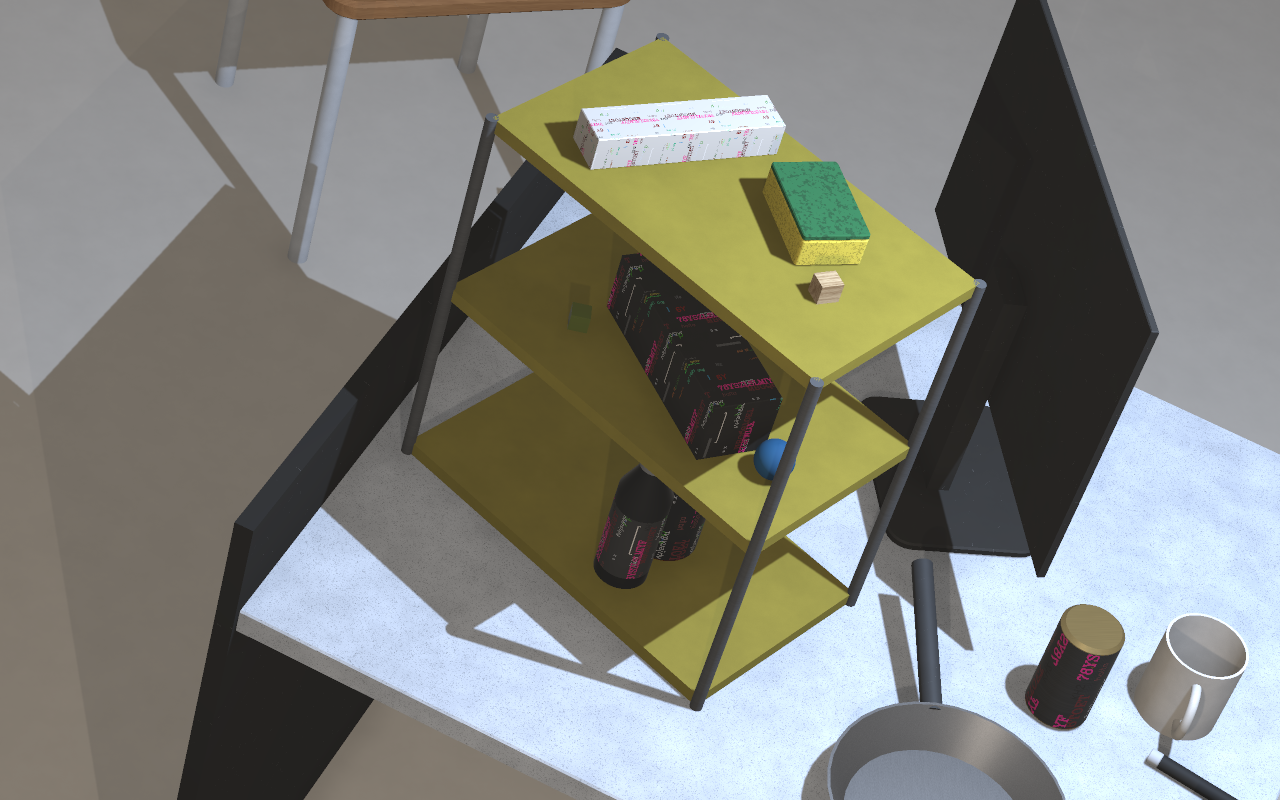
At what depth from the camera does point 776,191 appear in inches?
114.72

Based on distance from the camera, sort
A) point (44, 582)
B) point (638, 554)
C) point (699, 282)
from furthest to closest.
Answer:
point (44, 582) > point (638, 554) > point (699, 282)

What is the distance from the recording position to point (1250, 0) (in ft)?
17.81

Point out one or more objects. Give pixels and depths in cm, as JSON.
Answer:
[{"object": "block", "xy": [826, 287], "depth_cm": 283.9}, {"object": "ball", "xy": [769, 457], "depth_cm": 296.2}]

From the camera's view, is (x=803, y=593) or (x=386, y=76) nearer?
(x=803, y=593)

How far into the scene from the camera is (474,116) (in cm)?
472.1

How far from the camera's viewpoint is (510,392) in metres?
3.31

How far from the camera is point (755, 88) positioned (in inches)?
194.06

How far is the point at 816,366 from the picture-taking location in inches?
109.88

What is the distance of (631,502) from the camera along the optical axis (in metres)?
3.07

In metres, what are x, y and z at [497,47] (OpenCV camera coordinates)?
(-0.218, -0.539, 4.853)

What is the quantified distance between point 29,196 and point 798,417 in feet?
6.15

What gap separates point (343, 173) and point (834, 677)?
1.66 metres

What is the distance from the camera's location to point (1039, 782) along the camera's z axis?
306.3cm

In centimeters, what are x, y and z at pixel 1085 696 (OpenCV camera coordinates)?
(43.9, 29.2, 312.8)

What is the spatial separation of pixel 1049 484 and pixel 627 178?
52.9 cm

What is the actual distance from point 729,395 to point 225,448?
1.32 meters
